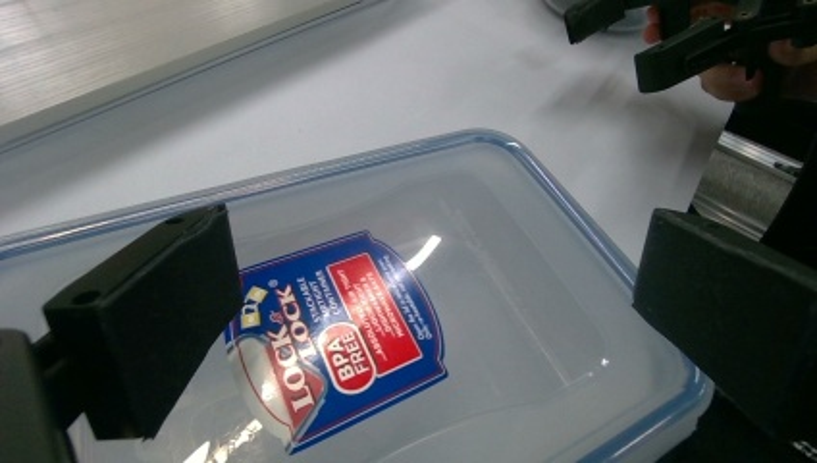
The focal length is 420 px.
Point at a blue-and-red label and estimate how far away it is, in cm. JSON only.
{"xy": [332, 334], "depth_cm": 18.4}
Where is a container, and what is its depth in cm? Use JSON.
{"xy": [434, 274], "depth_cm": 21.1}
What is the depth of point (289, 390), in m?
0.168
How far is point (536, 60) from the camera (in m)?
0.355
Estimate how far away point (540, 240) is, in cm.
23.5
